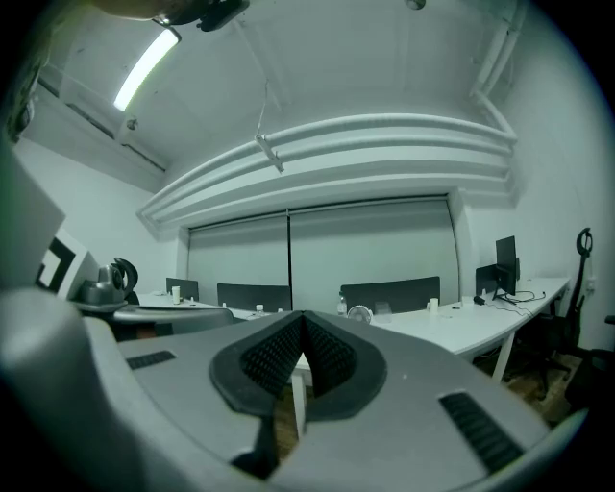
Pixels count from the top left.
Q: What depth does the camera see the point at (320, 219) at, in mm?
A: 1467 millimeters
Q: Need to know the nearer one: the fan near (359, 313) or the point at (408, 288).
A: the fan near (359, 313)
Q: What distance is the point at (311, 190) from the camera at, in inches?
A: 51.9 inches
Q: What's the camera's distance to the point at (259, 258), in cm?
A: 155.5 centimeters
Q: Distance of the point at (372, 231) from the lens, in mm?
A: 1320 millimeters
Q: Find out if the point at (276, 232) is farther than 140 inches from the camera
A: nope
